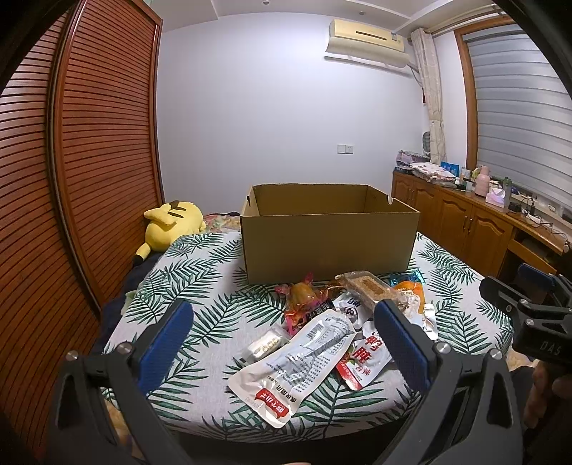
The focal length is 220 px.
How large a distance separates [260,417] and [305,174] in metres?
2.122

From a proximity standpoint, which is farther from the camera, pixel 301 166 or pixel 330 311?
pixel 301 166

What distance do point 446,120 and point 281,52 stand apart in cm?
176.0

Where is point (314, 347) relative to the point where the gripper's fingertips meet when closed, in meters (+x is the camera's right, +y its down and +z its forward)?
(0.034, 0.088, 0.091)

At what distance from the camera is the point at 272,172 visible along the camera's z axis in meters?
2.072

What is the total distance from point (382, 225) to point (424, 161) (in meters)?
2.089

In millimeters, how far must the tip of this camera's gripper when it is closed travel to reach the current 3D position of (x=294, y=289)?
179

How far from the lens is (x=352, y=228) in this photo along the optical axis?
12.87 inches

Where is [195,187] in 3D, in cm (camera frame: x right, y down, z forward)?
(-89.0, -49.7, 205.7)

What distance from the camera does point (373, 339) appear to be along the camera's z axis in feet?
0.722

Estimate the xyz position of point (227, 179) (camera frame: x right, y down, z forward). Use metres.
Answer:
(-0.552, -0.567, 2.056)

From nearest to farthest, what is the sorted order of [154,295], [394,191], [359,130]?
[154,295] → [359,130] → [394,191]

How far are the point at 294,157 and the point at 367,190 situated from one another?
1.632 meters

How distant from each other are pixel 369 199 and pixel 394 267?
8.50 inches

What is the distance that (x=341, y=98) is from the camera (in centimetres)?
179.8

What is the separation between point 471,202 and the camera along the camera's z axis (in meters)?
1.093

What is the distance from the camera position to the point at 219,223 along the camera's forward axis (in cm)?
130.7

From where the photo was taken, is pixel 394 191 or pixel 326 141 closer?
pixel 326 141

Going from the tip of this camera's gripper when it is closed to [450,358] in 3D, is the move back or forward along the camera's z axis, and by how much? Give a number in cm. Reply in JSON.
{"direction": "back", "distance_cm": 7.8}

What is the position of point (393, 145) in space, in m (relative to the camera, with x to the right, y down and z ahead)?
(1.193, -0.992, 2.023)

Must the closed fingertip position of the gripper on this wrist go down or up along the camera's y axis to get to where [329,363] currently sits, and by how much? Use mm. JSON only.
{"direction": "down", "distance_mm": 103}

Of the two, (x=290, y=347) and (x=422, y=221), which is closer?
(x=290, y=347)

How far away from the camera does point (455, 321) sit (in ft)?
0.792

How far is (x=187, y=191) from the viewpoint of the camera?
2060mm

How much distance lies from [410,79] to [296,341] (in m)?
2.777

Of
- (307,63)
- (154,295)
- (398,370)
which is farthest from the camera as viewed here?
(307,63)

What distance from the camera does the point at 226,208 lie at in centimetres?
218.1
